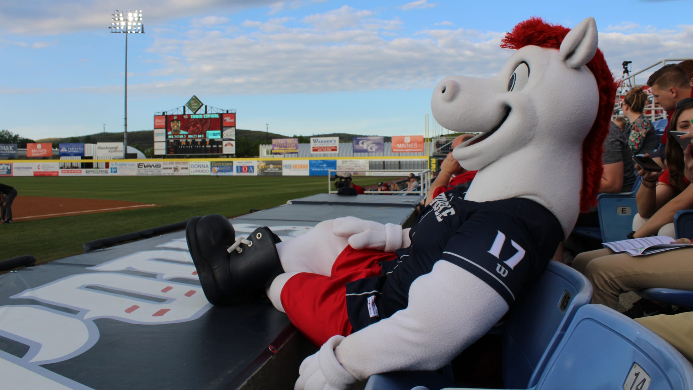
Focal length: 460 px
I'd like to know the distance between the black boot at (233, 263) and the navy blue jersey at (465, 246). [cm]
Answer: 90.3 cm
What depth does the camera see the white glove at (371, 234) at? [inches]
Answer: 67.9 in
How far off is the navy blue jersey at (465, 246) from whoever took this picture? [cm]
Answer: 110.9 cm
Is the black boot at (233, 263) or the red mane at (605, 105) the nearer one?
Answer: the red mane
